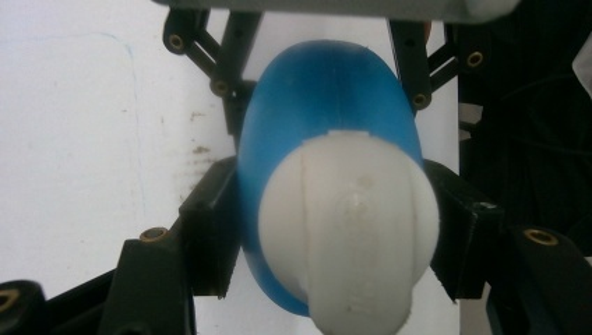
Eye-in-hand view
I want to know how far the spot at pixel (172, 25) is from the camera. That's 11.2 centimeters.
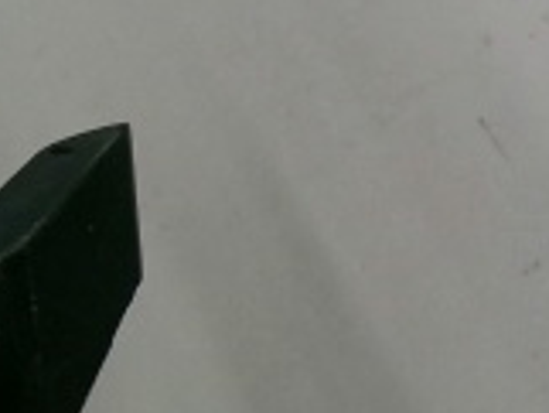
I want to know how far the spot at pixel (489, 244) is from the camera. That's 21.1 centimeters.
